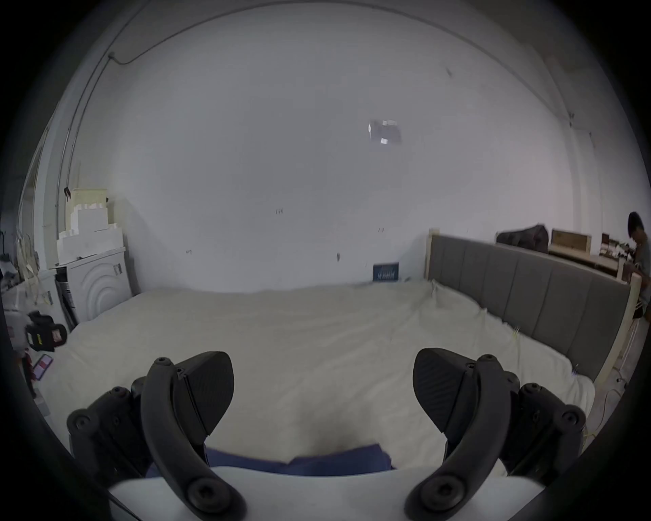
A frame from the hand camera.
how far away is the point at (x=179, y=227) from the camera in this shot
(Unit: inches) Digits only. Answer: 40.4
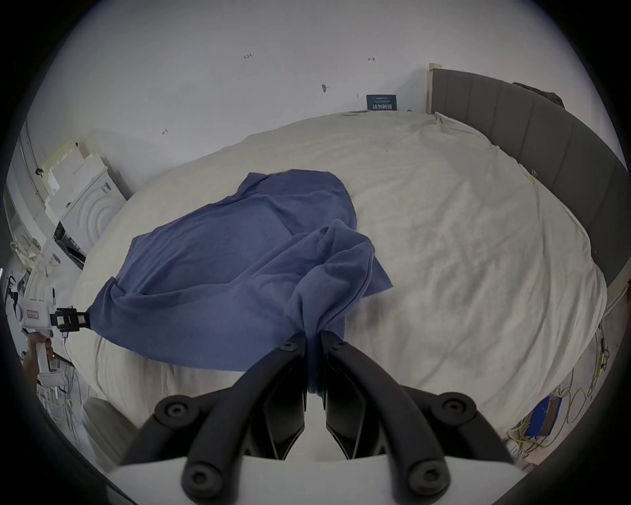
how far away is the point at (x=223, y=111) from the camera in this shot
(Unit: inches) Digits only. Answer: 29.4
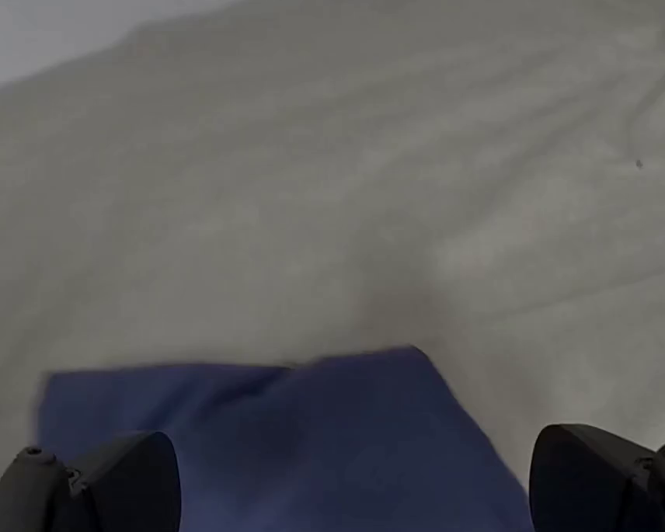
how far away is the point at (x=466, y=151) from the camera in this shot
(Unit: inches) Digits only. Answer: 11.4
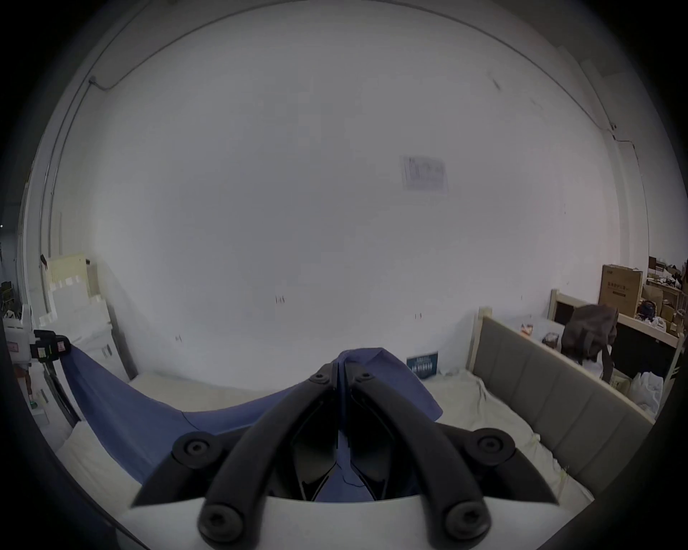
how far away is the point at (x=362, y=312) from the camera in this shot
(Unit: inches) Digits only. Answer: 33.9
